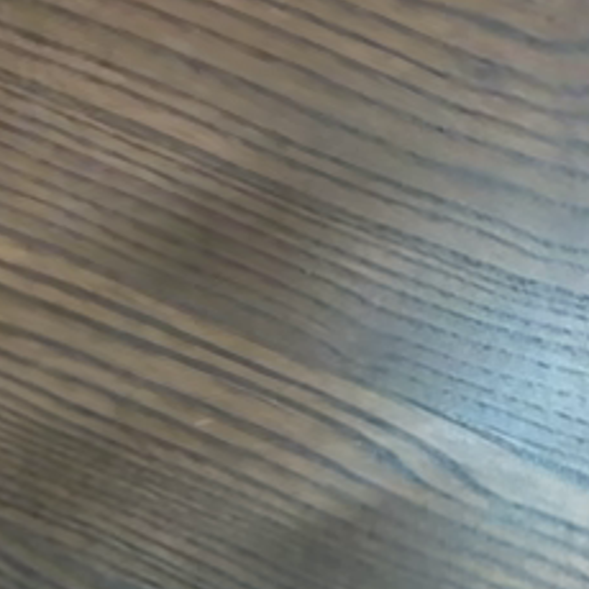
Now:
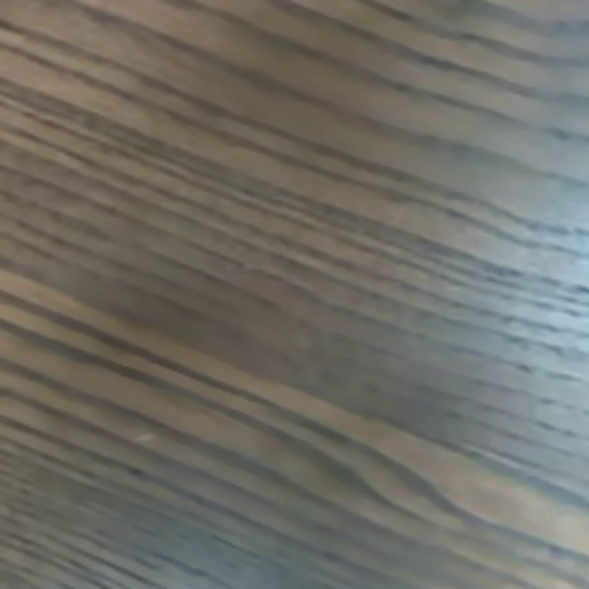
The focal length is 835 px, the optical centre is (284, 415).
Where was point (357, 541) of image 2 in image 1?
[395, 520]
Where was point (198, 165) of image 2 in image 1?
[266, 186]
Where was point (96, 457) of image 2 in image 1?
[157, 441]
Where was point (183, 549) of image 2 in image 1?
[233, 529]
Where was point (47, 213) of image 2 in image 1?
[129, 223]
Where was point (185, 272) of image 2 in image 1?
[250, 276]
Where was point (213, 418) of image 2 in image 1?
[269, 406]
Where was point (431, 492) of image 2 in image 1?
[463, 474]
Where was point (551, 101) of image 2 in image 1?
[561, 146]
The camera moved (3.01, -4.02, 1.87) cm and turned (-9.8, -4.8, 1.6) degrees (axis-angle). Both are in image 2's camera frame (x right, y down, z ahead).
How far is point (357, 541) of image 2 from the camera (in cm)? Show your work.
Same point in image 1: (395, 520)
Lens distortion: small
With the camera's turn undone = (395, 520) rotated by (9.8, 4.8, -1.6) degrees = (467, 373)
Parallax in y = 373 − 541 = -168 px
Pixels from centre = 373 − 415 = -42 px
Depth = (focal length × move down − pixels from centre × move ahead) / parallax = (835 × (-4.02) − (-42) × 1.87) / (-168) = (-3356.7 − (-78.54)) / (-168) = -3278.16 / (-168) = 19.5 cm
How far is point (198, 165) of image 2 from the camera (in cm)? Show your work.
Same point in image 1: (266, 186)
Lens distortion: small
With the camera's turn undone = (266, 186) rotated by (9.8, 4.8, -1.6) degrees = (328, 22)
Parallax in y = 22 − 165 = -143 px
Pixels from centre = 22 − 415 = -393 px
Depth = (focal length × move down − pixels from centre × move ahead) / parallax = (835 × (-4.02) − (-393) × 1.87) / (-143) = (-3356.7 − (-734.91)) / (-143) = -2621.79 / (-143) = 18.3 cm
